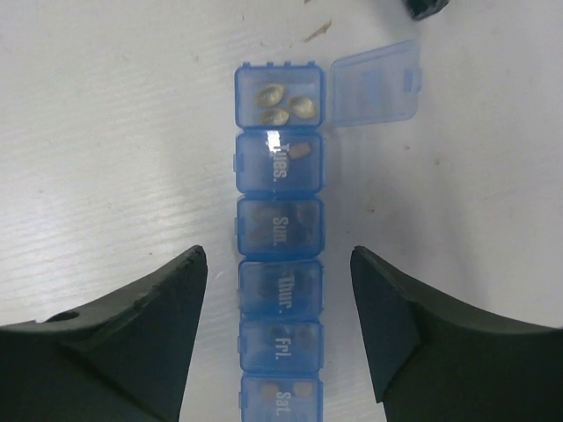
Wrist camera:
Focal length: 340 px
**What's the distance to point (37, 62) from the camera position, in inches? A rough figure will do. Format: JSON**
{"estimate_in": 7}

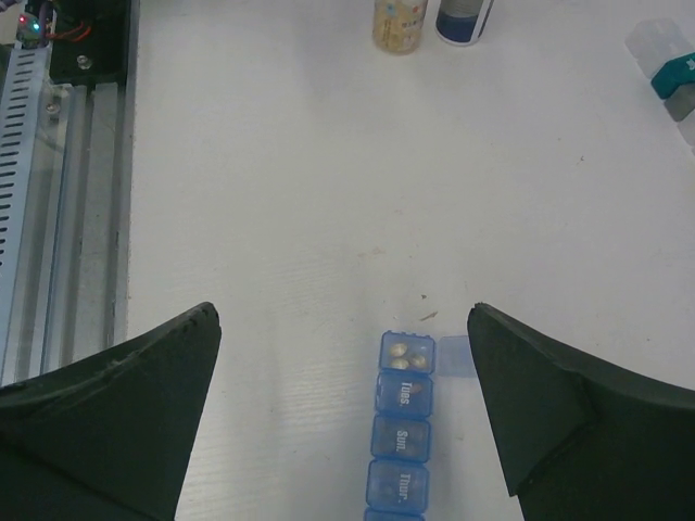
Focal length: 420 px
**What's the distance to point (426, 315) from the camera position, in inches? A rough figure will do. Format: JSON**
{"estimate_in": 13}

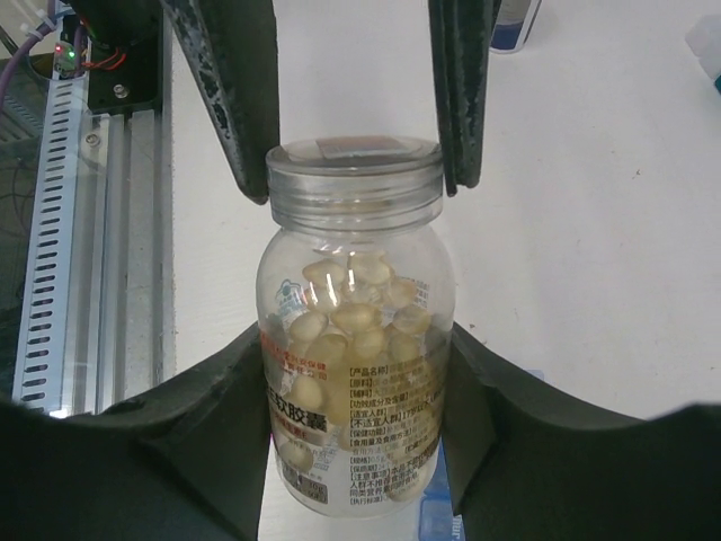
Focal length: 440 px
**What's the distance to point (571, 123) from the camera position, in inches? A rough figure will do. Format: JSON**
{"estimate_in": 16}

